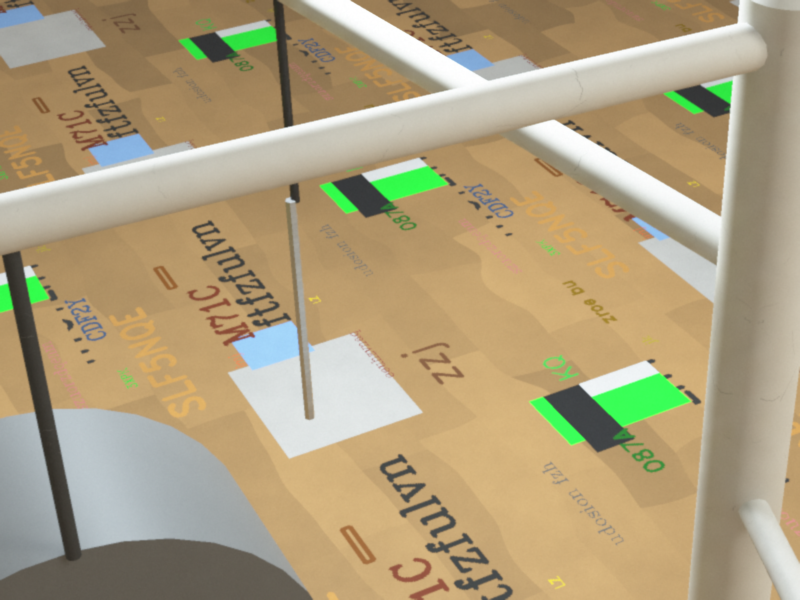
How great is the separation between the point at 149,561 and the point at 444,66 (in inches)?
5.97

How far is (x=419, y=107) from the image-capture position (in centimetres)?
28.1

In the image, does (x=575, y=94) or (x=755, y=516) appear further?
(x=755, y=516)

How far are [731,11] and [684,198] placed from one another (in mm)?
622

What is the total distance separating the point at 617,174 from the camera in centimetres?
36.2

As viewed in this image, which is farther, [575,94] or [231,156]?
[575,94]

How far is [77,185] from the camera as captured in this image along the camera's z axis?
25.9 centimetres

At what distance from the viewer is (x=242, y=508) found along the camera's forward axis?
342 mm

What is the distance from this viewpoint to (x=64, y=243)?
74.7 centimetres

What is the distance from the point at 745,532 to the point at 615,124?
478mm

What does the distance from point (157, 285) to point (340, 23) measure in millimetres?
322

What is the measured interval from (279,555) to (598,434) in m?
0.293

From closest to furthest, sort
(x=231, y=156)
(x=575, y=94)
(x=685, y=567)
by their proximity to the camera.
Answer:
(x=231, y=156) → (x=575, y=94) → (x=685, y=567)

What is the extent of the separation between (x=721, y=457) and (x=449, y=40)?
1.944 ft

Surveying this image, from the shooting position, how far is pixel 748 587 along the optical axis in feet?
1.258

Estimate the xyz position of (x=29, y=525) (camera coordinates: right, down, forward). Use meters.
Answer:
(-0.072, 0.044, 0.305)

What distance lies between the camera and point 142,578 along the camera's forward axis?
12.19 inches

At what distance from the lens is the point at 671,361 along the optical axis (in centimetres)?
64.9

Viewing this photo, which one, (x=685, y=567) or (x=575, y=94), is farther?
(x=685, y=567)

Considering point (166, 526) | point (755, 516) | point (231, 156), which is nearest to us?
point (231, 156)

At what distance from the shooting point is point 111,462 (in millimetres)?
326

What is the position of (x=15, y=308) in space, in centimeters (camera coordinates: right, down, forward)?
(-6.5, 0.1, 26.6)

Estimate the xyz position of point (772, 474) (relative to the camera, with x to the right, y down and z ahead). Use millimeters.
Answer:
(87, 41, 365)
